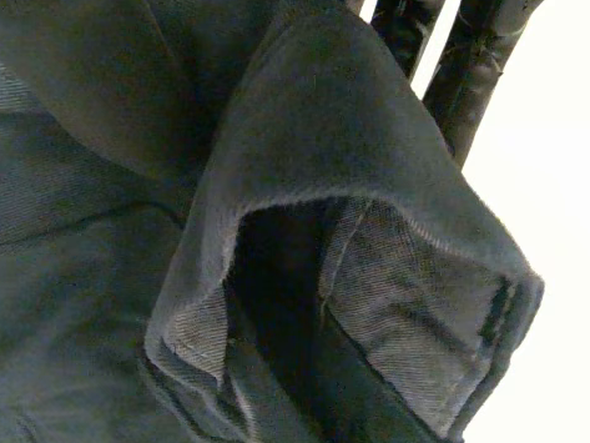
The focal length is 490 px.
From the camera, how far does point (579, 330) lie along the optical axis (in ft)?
1.897

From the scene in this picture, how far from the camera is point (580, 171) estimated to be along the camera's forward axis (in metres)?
0.569

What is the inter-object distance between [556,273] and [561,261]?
1.6cm

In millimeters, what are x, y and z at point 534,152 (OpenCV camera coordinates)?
(283, -82, 590)

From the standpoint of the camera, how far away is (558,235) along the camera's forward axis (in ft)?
1.913

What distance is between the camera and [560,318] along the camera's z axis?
587 mm

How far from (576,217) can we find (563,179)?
0.152ft

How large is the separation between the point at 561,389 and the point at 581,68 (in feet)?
1.214

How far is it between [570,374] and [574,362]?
0.015 meters

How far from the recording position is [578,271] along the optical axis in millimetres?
576

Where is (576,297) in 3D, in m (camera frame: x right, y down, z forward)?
(0.320, 0.086, 0.577)

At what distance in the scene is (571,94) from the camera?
568 mm

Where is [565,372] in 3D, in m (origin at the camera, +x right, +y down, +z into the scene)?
(0.310, 0.172, 0.587)

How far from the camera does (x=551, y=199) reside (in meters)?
0.584

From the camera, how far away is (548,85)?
58.0 cm

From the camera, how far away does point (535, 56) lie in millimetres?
584
